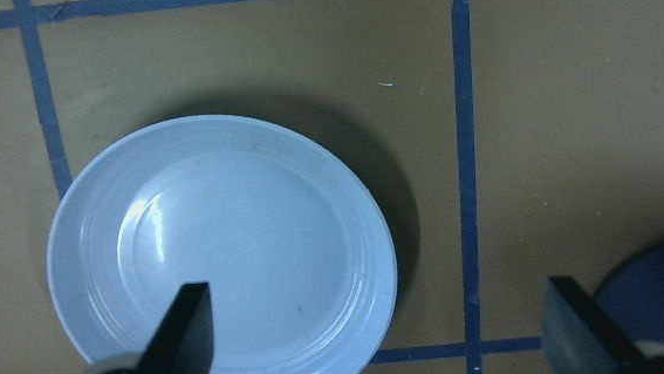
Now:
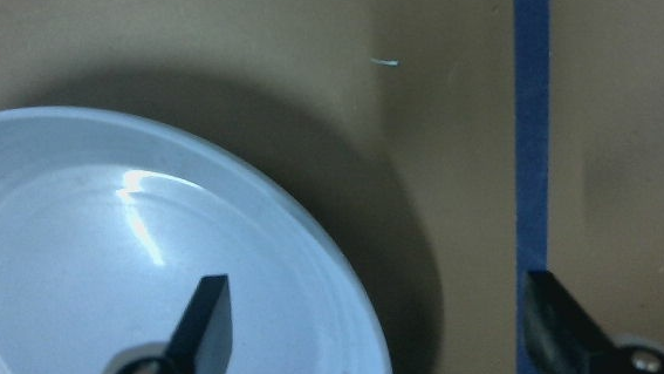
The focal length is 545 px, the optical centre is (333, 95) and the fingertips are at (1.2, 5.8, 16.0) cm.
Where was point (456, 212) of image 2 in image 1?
[426, 167]
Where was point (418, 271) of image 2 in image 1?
[405, 204]
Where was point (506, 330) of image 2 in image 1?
[455, 237]
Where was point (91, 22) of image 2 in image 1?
[215, 66]
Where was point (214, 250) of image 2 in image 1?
[285, 195]
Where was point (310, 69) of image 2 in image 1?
[344, 89]
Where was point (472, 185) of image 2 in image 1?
[434, 151]
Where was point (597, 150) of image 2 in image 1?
[499, 129]
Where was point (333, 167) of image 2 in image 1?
[357, 144]
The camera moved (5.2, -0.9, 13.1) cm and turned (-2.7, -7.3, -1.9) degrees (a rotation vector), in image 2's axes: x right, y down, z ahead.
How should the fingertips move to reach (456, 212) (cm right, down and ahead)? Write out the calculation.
In image 1: (426, 167)
Lens distortion: small
Without the rotation = (426, 167) rotated by (2.7, 7.3, 1.9) degrees = (497, 147)
Parallax in y = 147 − 212 = -65 px
Pixels from centre = 147 − 95 = 52 px
Depth = (focal length × move down − pixels from centre × move ahead) ÷ parallax = (545 × (-0.9) − 52 × 13.1) ÷ (-65) = (-490.5 − 681.2) ÷ (-65) = -1171.7 ÷ (-65) = 18.0 cm
Right of the camera = (x − centre x) × depth ÷ focal length = (456 − 333) × 18.0 ÷ 545 = 4.1 cm
Down from the camera = (y − centre y) × depth ÷ focal length = (212 − 95) × 18.0 ÷ 545 = 3.9 cm
Offset = (right, down, depth) − fingertips = (4.1, 3.9, 18.0) − (1.2, 5.8, 16.0) = (2.9, -1.9, 2.0) cm
Would the fingertips close on that exact spot? no
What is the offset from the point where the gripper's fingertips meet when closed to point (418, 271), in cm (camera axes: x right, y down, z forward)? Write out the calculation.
In image 1: (405, 204)
Lens distortion: small
Without the rotation = (405, 204) rotated by (2.7, 7.3, 1.9) degrees = (473, 183)
Parallax in y = 183 − 271 = -88 px
Pixels from centre = 183 − 95 = 88 px
Depth = (focal length × move down − pixels from centre × move ahead) ÷ parallax = (545 × (-0.9) − 88 × 13.1) ÷ (-88) = (-490.5 − 1152.8) ÷ (-88) = -1643.3 ÷ (-88) = 18.7 cm
Right of the camera = (x − centre x) × depth ÷ focal length = (418 − 333) × 18.7 ÷ 545 = 2.9 cm
Down from the camera = (y − centre y) × depth ÷ focal length = (271 − 95) × 18.7 ÷ 545 = 6.0 cm
Offset = (right, down, depth) − fingertips = (2.9, 6.0, 18.7) − (1.2, 5.8, 16.0) = (1.7, 0.2, 2.7) cm
Would the fingertips close on that exact spot? no
